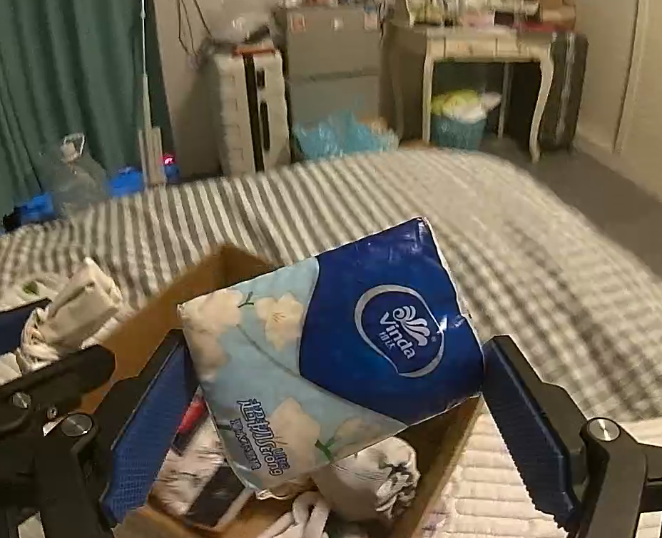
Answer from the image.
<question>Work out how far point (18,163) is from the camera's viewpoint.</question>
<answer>From the lens, point (18,163) is about 174.6 cm away.</answer>
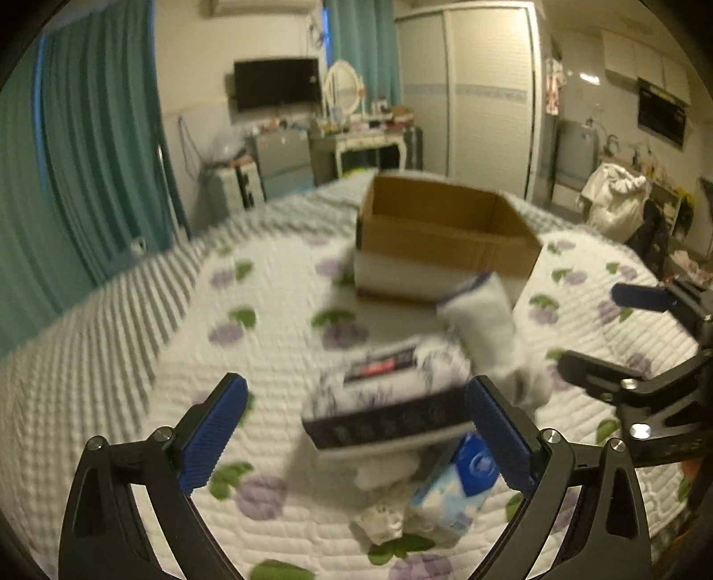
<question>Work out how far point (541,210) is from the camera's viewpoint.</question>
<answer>From the lens, point (541,210) is about 52.8 cm away.</answer>
